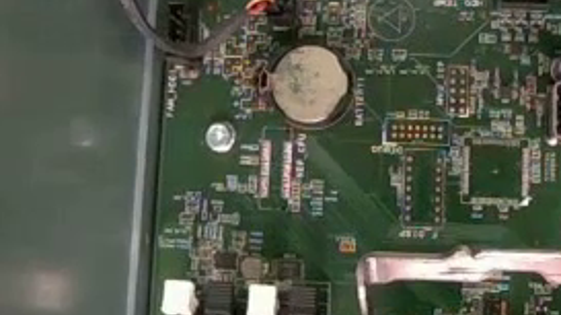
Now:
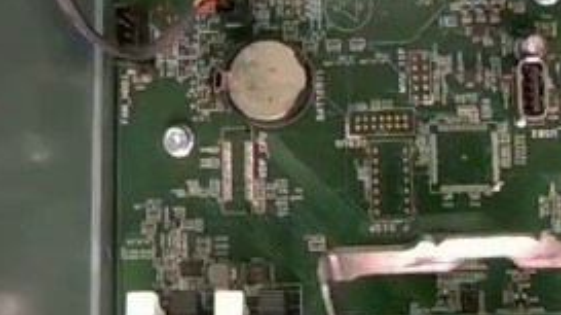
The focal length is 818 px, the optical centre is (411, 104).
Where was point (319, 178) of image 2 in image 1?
[354, 181]
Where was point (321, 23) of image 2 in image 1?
[365, 32]
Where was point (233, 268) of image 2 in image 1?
[265, 263]
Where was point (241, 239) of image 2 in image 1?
[275, 236]
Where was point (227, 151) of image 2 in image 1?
[266, 149]
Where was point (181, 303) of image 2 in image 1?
[216, 294]
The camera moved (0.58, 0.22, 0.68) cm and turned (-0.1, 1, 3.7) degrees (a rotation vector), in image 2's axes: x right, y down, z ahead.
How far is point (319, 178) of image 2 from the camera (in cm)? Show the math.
In image 1: (354, 181)
Lens distortion: small
With the camera's turn undone = (354, 181) rotated by (0.1, -1, -3.7) degrees = (345, 184)
Parallax in x = 345 − 319 = 26 px
Pixels from centre = 345 − 411 = -66 px
Depth = (focal length × move right − pixels from centre × move ahead) / parallax = (818 × 0.58 − (-66) × 0.68) / 26 = (474.44 − (-44.88)) / 26 = 519.32 / 26 = 20.0 cm
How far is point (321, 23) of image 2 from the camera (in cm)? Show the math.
In image 1: (365, 32)
Lens distortion: small
With the camera's turn undone = (365, 32) rotated by (0.1, -1, -3.7) degrees = (346, 34)
Parallax in x = 346 − 321 = 25 px
Pixels from centre = 346 − 411 = -65 px
Depth = (focal length × move right − pixels from centre × move ahead) / parallax = (818 × 0.58 − (-65) × 0.68) / 25 = (474.44 − (-44.2)) / 25 = 518.64 / 25 = 20.7 cm
